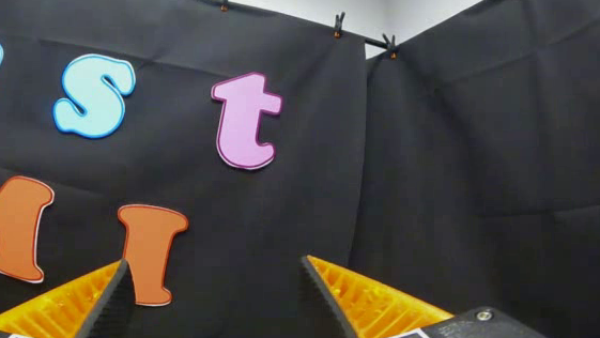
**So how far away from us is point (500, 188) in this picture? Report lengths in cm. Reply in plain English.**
In camera coordinates, point (500, 188) has a depth of 68.3 centimeters.

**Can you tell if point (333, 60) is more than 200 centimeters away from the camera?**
Nope.

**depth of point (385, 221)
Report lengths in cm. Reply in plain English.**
Looking through the camera, point (385, 221) is about 98.7 centimeters away.

